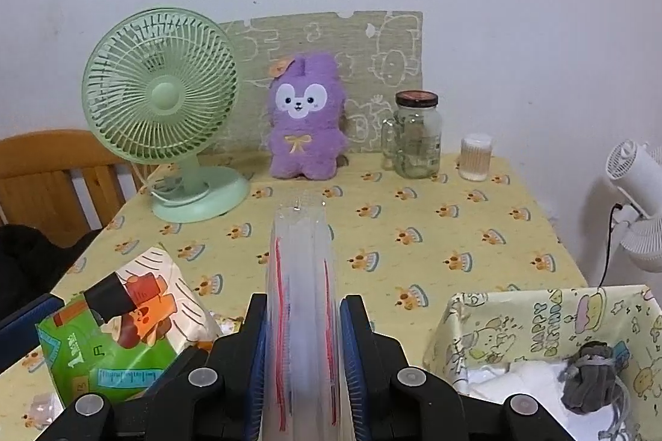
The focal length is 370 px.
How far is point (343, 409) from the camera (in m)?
0.083
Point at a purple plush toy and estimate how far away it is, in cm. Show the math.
Location: (306, 98)
Edges: (270, 116), (340, 115)
Size in the image = sqrt((340 - 270)^2 + (116 - 115)^2) = 70 px
Real size ≈ 12.1 cm
Distance = focal length * real size / size in the image = 370 * 12.1 / 70 = 64.0 cm
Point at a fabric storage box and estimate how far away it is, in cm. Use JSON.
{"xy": [483, 328], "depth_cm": 25.3}
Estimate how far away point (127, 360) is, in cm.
11.4
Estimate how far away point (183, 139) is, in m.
0.479
